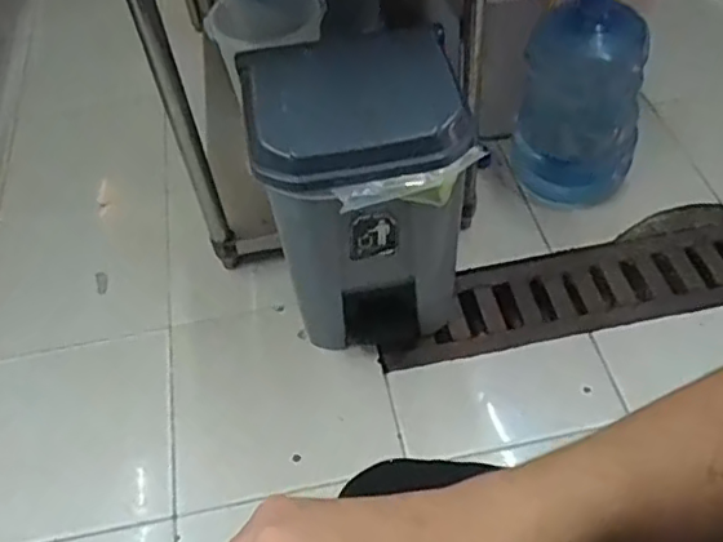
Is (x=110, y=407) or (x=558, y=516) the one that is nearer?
(x=558, y=516)

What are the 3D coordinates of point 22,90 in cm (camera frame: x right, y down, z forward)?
(-88.6, -47.1, 191.2)

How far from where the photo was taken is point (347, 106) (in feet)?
3.484

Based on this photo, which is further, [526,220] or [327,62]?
[526,220]

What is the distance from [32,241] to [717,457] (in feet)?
5.249

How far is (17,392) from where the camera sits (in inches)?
54.01

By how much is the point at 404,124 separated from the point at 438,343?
1.673ft

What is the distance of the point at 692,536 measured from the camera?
34.6 cm

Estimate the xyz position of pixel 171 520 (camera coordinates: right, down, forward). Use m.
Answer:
(-0.316, 0.414, 1.212)

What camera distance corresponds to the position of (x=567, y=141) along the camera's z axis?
4.850ft

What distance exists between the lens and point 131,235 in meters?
1.675

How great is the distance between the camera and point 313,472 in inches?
48.79

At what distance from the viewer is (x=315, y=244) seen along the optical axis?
1173 mm

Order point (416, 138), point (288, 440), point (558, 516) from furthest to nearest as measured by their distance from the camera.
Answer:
point (288, 440)
point (416, 138)
point (558, 516)

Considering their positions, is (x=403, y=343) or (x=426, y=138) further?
(x=403, y=343)

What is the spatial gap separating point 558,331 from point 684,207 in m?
0.415

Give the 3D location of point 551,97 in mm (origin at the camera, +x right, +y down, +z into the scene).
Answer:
(370, -337, 1420)

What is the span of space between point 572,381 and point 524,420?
11.2 centimetres

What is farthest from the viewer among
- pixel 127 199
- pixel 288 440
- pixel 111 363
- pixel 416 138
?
pixel 127 199

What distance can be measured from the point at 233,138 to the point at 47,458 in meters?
0.791

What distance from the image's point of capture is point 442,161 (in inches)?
41.45

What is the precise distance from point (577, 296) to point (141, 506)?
900mm

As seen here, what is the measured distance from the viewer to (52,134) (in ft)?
5.930
